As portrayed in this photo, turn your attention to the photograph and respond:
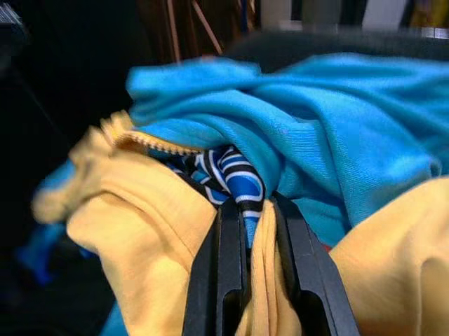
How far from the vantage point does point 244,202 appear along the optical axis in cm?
9.8

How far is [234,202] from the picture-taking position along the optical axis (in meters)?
0.101

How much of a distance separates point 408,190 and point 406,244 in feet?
0.085

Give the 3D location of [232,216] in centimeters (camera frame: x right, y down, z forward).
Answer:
(0.2, 1.7, 9.3)

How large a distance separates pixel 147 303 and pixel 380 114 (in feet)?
0.350

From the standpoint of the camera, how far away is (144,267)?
0.092m

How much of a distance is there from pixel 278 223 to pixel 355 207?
0.029m

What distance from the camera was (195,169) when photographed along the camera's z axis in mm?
118

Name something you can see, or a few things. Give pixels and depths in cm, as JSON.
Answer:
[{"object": "yellow garment", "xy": [154, 238], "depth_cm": 9.8}]

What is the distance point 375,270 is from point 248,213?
0.040 meters

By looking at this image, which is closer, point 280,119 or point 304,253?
point 304,253

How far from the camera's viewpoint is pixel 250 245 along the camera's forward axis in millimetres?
89

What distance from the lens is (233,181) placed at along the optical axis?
104 mm

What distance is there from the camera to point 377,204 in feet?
0.316

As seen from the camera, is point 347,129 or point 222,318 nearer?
point 222,318

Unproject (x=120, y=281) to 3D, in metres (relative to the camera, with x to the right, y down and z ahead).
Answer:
(-0.033, 0.036, 0.089)

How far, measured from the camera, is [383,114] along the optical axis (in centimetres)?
11.0
